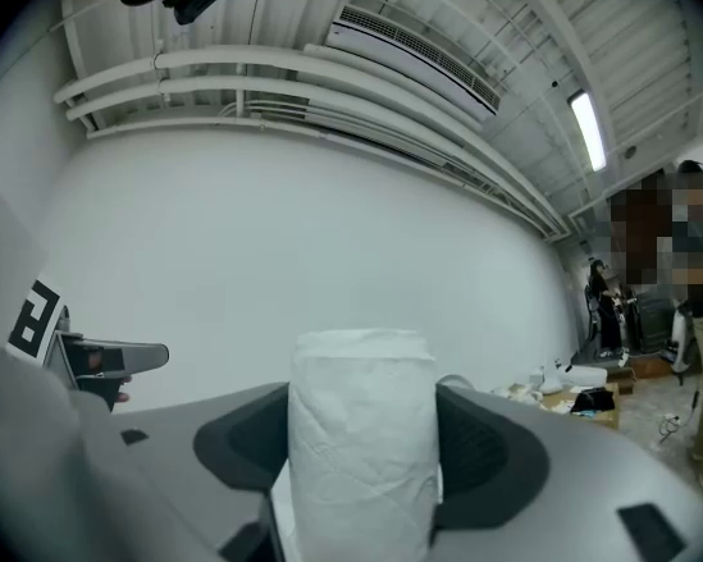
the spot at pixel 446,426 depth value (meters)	0.06
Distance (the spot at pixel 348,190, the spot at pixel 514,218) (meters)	2.51
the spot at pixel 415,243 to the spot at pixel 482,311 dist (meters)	0.75
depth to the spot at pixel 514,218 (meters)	2.14
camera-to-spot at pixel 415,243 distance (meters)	1.24
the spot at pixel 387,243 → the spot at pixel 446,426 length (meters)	1.14
